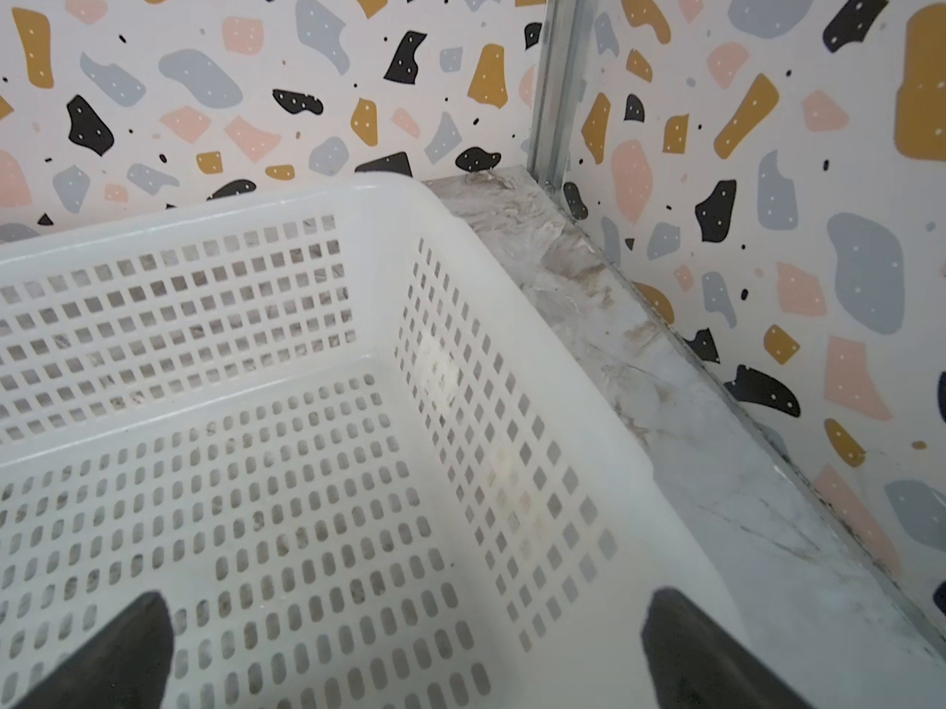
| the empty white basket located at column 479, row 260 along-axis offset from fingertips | 13.8 cm |
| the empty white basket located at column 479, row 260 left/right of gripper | right |
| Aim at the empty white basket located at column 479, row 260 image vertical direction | up |
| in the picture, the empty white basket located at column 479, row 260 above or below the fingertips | above |
